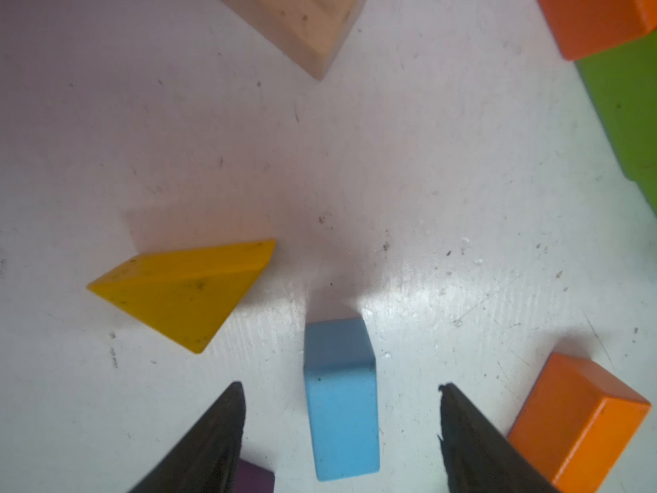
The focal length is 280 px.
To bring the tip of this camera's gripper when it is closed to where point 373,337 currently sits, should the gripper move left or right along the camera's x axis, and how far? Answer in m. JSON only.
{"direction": "right", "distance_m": 0.019}

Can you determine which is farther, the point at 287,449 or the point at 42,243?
the point at 287,449

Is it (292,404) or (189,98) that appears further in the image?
(292,404)

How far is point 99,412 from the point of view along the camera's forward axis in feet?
0.45

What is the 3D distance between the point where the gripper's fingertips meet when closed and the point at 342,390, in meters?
0.01

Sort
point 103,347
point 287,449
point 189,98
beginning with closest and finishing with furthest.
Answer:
point 189,98, point 103,347, point 287,449

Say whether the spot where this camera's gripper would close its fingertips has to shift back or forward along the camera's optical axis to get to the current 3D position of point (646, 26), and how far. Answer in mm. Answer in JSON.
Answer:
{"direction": "back", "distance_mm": 18}

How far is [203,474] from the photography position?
0.07 metres

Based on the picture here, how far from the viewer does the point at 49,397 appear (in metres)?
0.13

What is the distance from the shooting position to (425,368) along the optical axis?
14.2 cm

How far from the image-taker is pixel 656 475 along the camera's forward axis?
0.588 ft

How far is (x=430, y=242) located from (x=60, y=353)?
0.17m

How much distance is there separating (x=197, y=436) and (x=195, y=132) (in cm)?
9.3

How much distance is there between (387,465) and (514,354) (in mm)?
93

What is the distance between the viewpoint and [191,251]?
0.375 feet

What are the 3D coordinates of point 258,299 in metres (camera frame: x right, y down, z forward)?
(-0.031, 0.022, 0.126)

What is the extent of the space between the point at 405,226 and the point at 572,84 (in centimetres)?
8.5

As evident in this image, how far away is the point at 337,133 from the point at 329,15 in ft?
0.13

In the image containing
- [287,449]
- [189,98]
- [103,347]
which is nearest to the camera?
[189,98]

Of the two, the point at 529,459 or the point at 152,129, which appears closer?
the point at 152,129

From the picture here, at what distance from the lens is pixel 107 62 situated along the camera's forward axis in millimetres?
97

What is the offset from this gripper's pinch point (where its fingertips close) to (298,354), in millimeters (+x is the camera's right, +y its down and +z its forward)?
(-18, 0, 40)

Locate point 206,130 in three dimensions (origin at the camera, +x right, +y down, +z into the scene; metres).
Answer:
(-0.045, -0.041, 0.105)

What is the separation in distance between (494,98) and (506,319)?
0.10 m

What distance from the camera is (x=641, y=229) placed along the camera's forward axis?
12.6 centimetres

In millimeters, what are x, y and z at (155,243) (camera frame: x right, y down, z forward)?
(-71, -1, 116)

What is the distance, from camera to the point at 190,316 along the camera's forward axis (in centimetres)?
9.5
